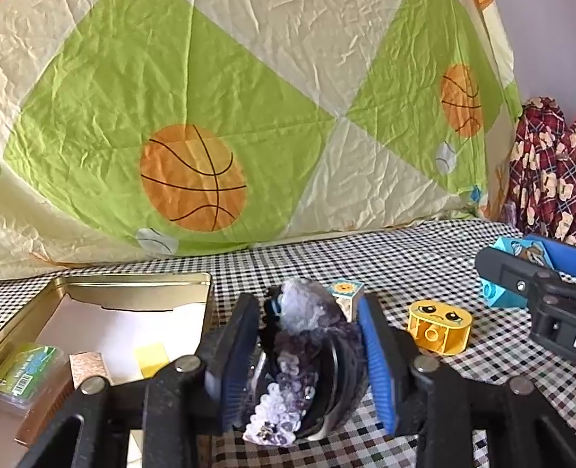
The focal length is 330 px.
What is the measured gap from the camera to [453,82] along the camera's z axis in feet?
1.826

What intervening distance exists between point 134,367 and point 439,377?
0.852 ft

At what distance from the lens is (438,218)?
622 millimetres

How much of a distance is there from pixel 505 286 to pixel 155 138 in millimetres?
435

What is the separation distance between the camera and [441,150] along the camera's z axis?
586mm

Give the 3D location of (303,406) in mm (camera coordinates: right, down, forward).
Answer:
(5, 58, 98)

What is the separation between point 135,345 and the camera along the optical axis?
0.277 m

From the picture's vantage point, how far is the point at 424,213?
60.7cm

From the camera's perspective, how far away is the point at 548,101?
2.206 ft

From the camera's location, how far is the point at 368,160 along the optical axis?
21.19 inches

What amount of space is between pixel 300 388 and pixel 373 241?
46.1 cm

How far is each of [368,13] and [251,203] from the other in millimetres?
395

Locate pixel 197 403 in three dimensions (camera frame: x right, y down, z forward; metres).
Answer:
(-0.023, 0.042, 0.070)

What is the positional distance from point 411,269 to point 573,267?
30.2 cm

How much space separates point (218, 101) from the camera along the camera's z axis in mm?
429

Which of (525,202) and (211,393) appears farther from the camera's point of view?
(525,202)

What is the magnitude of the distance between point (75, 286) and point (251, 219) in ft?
0.907

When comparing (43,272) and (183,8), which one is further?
(43,272)

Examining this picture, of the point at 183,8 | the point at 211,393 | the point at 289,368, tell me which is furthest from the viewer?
the point at 183,8

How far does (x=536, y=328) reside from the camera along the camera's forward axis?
9.7 cm

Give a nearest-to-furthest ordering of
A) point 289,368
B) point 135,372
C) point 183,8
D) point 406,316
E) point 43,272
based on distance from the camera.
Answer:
point 289,368 < point 135,372 < point 406,316 < point 183,8 < point 43,272

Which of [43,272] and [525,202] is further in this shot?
[525,202]

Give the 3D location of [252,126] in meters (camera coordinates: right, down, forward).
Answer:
(-0.054, -0.157, 0.457)
